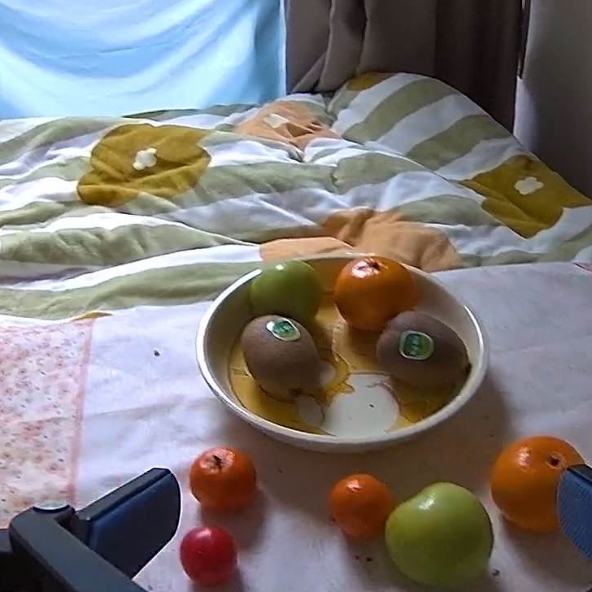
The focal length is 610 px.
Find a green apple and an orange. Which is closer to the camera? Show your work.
Green apple: at (439, 533), depth ≈ 29.2 cm
Orange: at (529, 467), depth ≈ 32.8 cm
Compare the depths: 29.2 < 32.8
Closer: green apple
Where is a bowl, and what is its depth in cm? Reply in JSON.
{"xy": [362, 411], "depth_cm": 40.5}
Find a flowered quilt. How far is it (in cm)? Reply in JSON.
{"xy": [73, 217], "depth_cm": 93.4}
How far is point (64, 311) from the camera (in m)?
0.784
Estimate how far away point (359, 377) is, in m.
0.429
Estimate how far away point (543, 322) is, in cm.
50.0
